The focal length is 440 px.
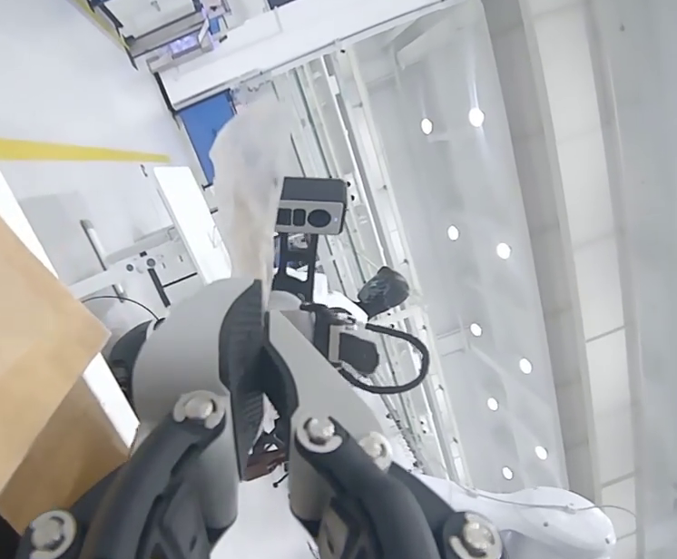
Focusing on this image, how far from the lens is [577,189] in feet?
15.997

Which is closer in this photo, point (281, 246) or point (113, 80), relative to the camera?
point (281, 246)

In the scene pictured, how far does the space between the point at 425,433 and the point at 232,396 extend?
7033 mm

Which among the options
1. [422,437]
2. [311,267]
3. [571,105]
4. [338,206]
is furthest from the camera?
[422,437]

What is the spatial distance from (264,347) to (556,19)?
5353 millimetres

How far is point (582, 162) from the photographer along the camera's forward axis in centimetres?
481.0

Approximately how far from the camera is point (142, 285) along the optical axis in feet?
9.049

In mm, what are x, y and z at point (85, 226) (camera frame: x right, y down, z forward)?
(-1342, -299, 2151)

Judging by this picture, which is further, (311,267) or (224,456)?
(311,267)

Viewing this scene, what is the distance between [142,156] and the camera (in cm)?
385.9

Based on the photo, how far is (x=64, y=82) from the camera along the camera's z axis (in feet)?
8.730

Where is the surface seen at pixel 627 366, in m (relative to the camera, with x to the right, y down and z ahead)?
(3.266, 0.999, 5.370)

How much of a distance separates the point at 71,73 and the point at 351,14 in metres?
3.345

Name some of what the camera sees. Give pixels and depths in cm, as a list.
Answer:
- ceiling [575,16]: 445.5 cm

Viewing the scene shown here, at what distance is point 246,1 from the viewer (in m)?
5.659

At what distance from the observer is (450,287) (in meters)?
6.940

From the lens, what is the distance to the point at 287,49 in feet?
17.326

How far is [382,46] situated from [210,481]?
7155 mm
